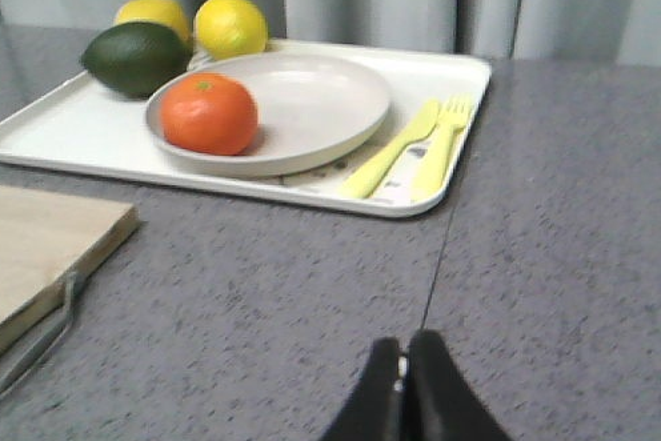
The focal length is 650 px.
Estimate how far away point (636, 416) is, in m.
0.312
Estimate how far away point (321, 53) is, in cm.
68.5
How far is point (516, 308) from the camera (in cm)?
37.4
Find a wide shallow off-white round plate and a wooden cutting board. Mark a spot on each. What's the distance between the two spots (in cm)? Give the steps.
Wide shallow off-white round plate: at (321, 105), depth: about 58.9 cm
Wooden cutting board: at (40, 236), depth: about 41.0 cm
Offset across the image: about 18.7 cm
Depth offset = 58.9 - 41.0 = 17.9 cm
Total distance = sqrt(offset across the image^2 + depth offset^2) = sqrt(18.7^2 + 17.9^2) = 25.9 cm
